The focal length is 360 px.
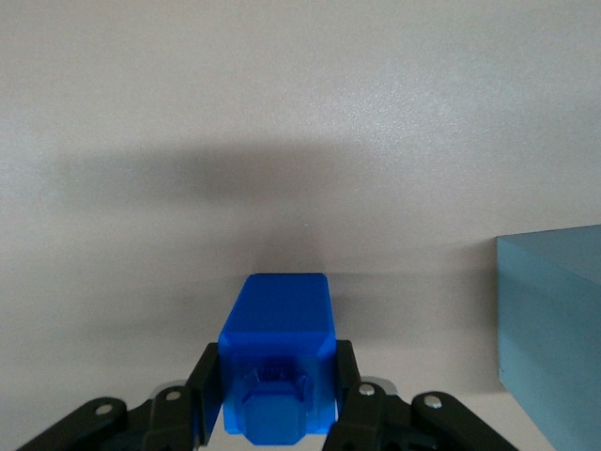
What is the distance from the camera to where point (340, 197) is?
0.647 ft

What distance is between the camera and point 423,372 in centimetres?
21.3

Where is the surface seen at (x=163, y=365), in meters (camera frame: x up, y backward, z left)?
(-0.085, -0.218, 0.086)

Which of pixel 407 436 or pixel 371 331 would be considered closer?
pixel 407 436

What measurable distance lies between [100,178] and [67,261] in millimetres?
54

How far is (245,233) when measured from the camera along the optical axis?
20.2 centimetres

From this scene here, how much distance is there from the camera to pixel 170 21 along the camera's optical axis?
184 mm

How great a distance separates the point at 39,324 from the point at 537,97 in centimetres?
30.8

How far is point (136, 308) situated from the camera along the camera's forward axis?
213 mm

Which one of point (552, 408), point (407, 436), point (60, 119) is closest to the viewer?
point (407, 436)

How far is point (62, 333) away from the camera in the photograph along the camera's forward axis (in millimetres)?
217

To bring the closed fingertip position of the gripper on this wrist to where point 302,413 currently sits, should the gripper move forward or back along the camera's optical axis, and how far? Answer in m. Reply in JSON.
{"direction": "back", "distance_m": 0.030}

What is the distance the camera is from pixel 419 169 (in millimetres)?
193

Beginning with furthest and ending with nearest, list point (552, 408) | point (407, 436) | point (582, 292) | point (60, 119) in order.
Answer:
point (60, 119) > point (552, 408) > point (582, 292) > point (407, 436)

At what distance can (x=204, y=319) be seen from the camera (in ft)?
0.70

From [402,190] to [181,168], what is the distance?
0.12 meters

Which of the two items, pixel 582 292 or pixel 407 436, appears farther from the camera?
pixel 582 292

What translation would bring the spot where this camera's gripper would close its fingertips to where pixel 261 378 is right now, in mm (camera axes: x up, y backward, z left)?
(-2, 25, 6)

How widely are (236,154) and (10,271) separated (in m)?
0.15

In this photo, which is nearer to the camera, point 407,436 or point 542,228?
point 407,436

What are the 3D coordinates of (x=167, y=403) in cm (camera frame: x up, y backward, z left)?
(-5.0, -10.1, 3.8)

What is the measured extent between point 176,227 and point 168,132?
52mm

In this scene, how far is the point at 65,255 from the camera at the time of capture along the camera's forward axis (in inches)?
8.19

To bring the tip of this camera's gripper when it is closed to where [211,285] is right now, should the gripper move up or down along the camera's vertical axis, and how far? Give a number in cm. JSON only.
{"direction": "up", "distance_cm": 1.9}

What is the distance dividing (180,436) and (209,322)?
133 millimetres

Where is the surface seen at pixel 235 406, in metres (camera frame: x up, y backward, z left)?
(-0.068, -0.136, 0.026)

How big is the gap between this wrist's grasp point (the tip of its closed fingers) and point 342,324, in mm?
63
